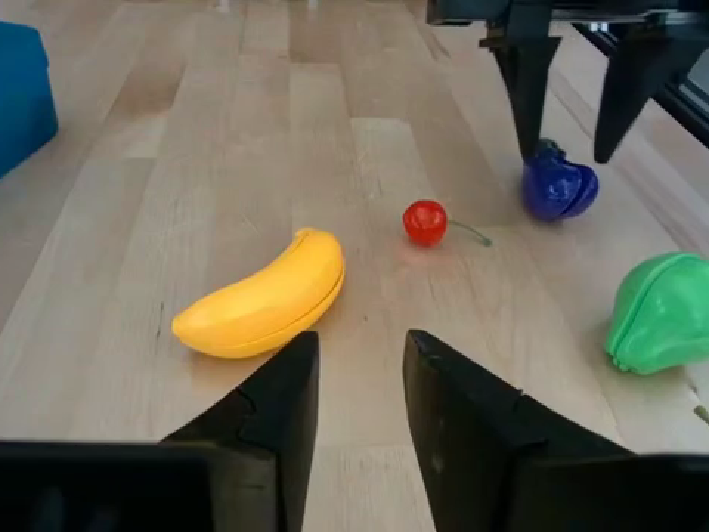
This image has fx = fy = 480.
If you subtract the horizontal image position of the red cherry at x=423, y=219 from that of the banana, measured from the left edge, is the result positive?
no

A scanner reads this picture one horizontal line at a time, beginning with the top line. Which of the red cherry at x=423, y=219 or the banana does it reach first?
the red cherry

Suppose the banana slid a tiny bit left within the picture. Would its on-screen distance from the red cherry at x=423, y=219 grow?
yes

